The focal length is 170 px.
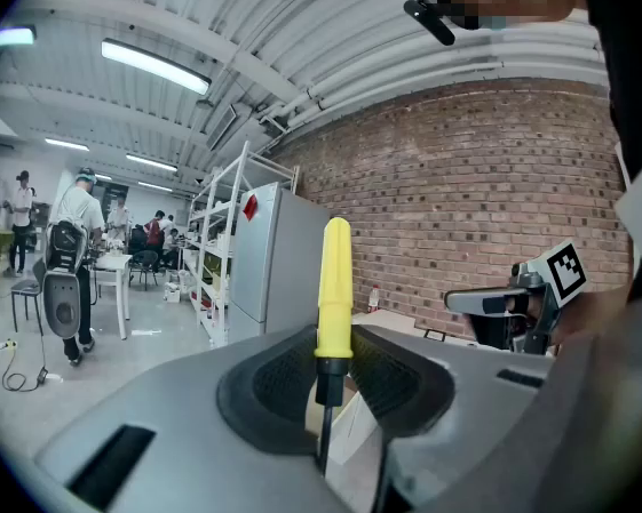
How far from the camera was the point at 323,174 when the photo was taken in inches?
61.92

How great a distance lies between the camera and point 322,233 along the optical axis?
1335 mm

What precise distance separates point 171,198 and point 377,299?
17.294 ft

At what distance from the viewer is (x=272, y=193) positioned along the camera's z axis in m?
0.980

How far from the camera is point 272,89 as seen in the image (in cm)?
130.7

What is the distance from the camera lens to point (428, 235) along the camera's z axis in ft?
3.118

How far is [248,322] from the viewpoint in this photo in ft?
3.567

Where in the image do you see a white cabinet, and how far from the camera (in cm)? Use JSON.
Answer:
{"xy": [277, 251], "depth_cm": 104.7}

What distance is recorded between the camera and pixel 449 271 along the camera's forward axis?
86.2cm

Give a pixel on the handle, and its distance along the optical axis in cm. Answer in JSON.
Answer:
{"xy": [335, 286], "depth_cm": 10.2}

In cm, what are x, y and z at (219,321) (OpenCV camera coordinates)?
(-87.5, 56.9, 134.0)

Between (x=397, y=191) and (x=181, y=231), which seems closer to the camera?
(x=397, y=191)

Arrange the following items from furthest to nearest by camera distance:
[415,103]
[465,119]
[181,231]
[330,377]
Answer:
[181,231]
[415,103]
[465,119]
[330,377]

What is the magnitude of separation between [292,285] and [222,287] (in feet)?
2.050

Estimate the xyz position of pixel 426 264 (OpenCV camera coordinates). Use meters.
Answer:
(0.645, 0.057, 0.956)

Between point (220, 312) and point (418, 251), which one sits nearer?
point (418, 251)

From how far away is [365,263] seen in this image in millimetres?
1234

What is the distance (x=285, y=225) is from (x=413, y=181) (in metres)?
0.913

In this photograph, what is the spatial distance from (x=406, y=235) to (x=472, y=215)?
421 millimetres
